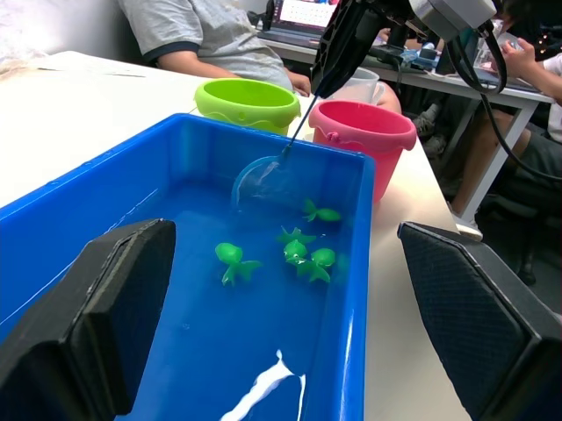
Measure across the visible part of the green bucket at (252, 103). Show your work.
True size ≈ 10.9 cm
Edges: (196, 92), (299, 113)
Apparent size = √((299 − 196)² + (113 − 92)²) = 105 px
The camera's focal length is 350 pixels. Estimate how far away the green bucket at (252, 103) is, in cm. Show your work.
Depth = focal length × true size ÷ apparent size = 350 × 10.9 ÷ 105 = 36.3 cm
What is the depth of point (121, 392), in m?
0.063
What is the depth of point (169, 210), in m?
0.312
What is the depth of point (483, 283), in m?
0.064
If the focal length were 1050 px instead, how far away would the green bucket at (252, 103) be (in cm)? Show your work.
Depth = focal length × true size ÷ apparent size = 1050 × 10.9 ÷ 105 = 109.0 cm
